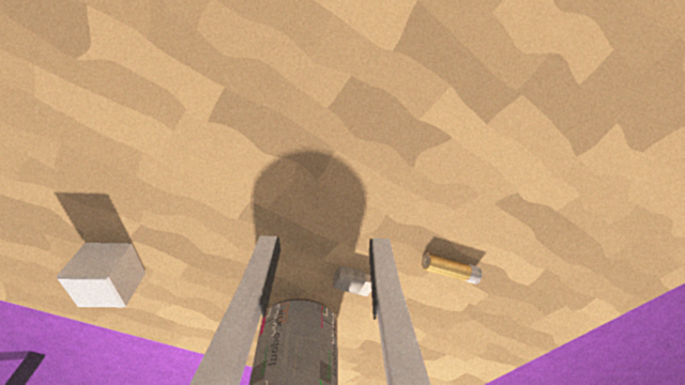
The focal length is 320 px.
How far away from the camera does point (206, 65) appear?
176mm

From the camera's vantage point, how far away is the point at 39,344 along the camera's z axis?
1590mm

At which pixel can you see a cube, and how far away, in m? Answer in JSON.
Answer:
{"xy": [102, 275], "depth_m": 0.227}

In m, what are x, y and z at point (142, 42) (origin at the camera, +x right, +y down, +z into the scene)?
(-0.104, -0.078, 0.168)

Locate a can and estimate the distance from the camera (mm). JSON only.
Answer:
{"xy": [297, 345], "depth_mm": 260}

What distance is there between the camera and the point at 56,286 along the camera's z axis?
28.2 cm

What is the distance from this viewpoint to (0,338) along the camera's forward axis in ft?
5.080

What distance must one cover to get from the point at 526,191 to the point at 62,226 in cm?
34.2

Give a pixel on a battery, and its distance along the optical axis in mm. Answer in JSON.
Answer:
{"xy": [451, 267], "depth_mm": 261}

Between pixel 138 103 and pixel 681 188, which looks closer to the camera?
pixel 138 103

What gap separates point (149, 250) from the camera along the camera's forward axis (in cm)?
25.9

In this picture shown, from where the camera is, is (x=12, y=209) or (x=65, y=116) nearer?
(x=65, y=116)

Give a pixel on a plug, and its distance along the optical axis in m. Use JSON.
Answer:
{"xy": [352, 280], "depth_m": 0.265}

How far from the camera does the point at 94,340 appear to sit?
157.8 centimetres

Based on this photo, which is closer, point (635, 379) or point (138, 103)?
point (138, 103)

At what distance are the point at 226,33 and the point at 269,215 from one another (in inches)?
4.86

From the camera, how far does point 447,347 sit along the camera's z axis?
0.359 meters

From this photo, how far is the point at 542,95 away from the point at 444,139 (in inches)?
2.33

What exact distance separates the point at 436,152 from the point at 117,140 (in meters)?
0.202

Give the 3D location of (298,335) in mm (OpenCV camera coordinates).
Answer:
(-37, 119, 268)

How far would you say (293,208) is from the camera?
0.236 metres
